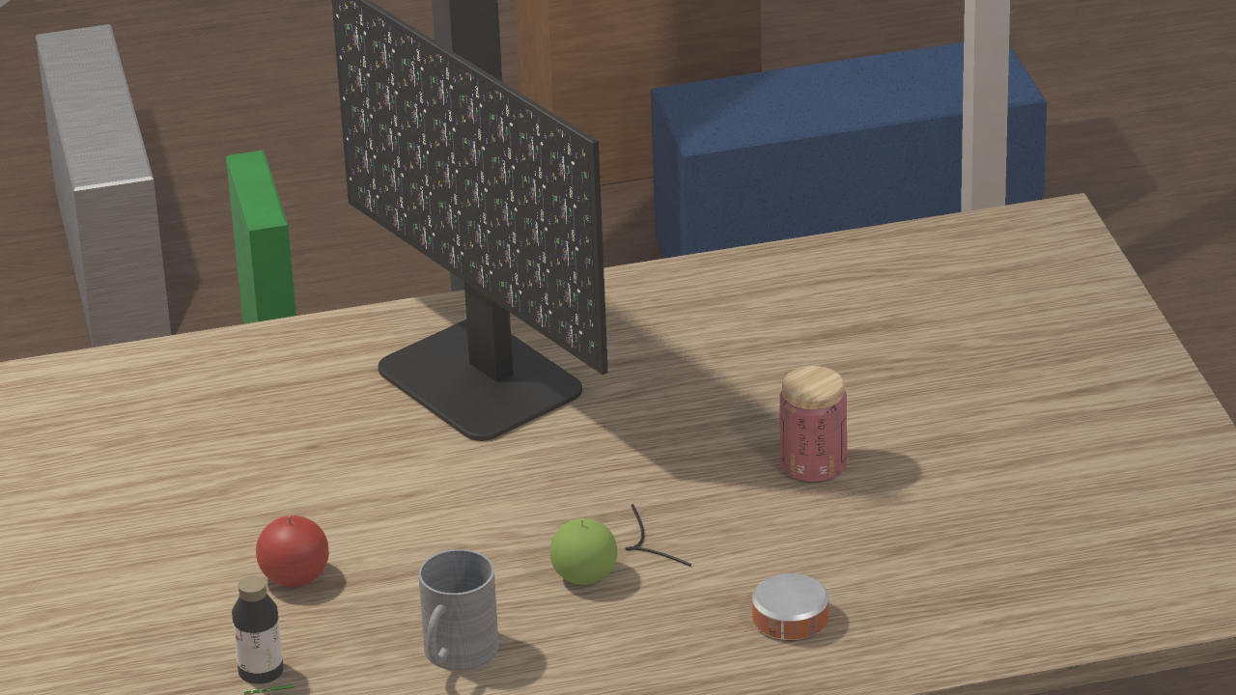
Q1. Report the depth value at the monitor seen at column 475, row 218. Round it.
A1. 4.8 meters

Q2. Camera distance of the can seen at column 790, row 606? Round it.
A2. 4.5 meters

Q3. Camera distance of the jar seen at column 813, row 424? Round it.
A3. 4.7 meters

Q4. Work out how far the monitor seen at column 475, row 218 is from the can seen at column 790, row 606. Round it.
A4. 0.6 meters

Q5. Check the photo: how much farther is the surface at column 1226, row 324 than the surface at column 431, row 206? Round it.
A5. 1.5 meters

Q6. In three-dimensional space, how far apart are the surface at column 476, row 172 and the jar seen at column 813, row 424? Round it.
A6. 0.5 meters

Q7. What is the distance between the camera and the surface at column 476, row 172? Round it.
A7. 4.7 meters

